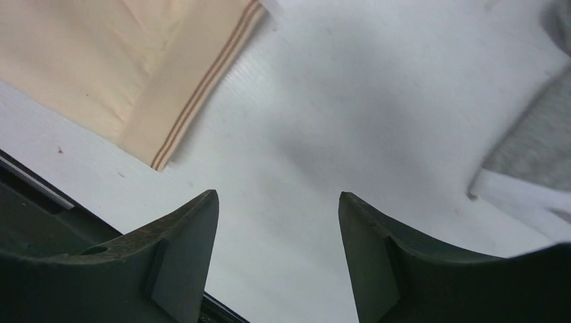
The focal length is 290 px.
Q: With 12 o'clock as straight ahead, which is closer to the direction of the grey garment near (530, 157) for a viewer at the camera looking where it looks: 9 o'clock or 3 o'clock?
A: 3 o'clock
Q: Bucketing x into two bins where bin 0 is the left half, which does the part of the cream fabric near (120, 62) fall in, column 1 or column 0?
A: column 0
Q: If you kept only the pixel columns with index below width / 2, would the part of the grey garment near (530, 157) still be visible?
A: no
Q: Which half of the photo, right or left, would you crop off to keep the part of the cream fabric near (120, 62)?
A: right
